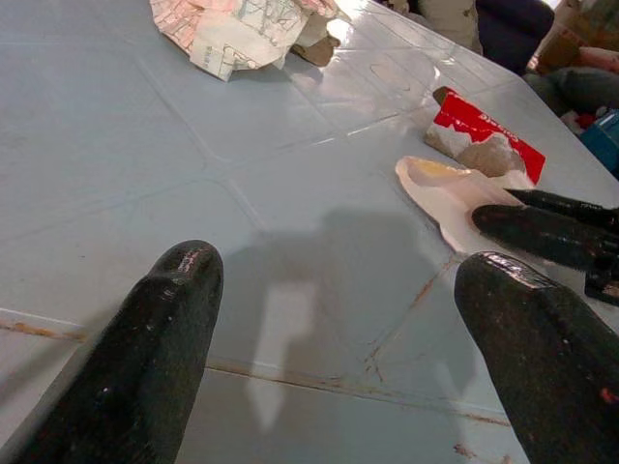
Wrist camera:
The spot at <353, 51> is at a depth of 41.7 cm.
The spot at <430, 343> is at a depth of 17.5 cm.
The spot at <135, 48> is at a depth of 23.8 cm.
